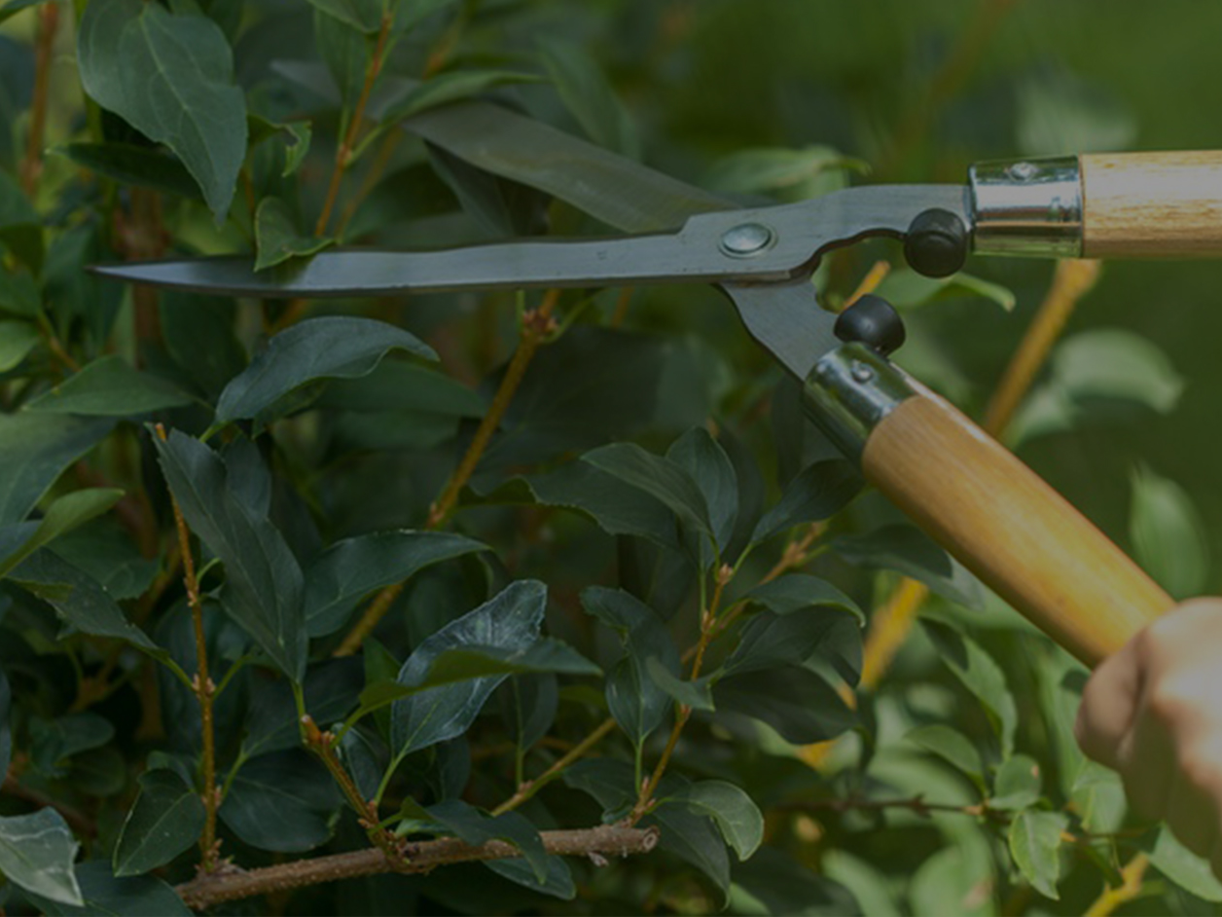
Q1. Tell me the distance from the camera to the hedge shears at x=936, y=238.
(A) 436 millimeters (B) 3188 millimeters (C) 1643 millimeters (D) 847 millimeters
A1. (D) 847 millimeters

Q2. Would the brown branch at x=420, y=856 be more than 2000 millimeters from the camera in this shot?
(A) No (B) Yes
A2. (A) No

Q3. Looking at this photo, what's the depth of the green leaf at x=240, y=551?
(A) 751 millimeters (B) 1591 millimeters
A3. (A) 751 millimeters

